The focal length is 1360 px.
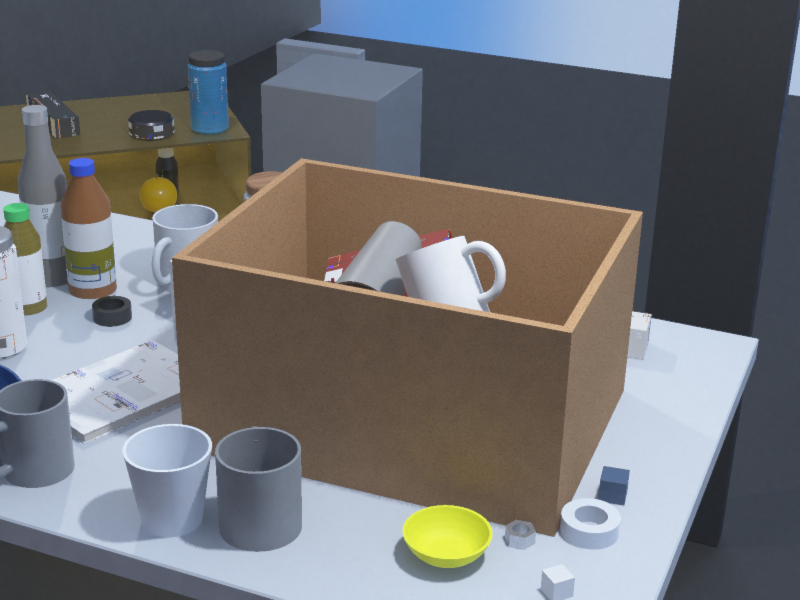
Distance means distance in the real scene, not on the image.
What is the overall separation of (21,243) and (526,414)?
2.356ft

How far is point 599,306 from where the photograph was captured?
130.0 centimetres

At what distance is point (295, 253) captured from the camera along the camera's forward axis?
157.9 centimetres

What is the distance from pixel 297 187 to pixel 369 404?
34.7 cm

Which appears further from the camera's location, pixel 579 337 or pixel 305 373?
pixel 305 373

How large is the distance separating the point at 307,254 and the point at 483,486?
1.424 feet

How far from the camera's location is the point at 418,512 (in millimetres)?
1279

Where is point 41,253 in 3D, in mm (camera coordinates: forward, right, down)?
(1672, -442, -57)

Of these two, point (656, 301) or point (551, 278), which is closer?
point (551, 278)

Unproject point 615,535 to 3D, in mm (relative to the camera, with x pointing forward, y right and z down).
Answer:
(1281, 204, 222)

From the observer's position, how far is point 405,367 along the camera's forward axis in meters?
1.273

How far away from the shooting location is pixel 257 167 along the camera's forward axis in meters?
4.729

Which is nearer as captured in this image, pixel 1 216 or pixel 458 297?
pixel 458 297

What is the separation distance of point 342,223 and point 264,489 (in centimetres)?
43.4

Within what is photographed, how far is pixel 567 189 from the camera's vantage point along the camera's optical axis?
15.085ft

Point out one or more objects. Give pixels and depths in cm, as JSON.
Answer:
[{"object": "bottle", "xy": [27, 257], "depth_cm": 165.0}, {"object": "cube", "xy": [557, 583], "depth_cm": 119.7}]

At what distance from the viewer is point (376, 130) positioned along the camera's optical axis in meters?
3.874

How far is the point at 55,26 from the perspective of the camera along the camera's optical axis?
4731 mm
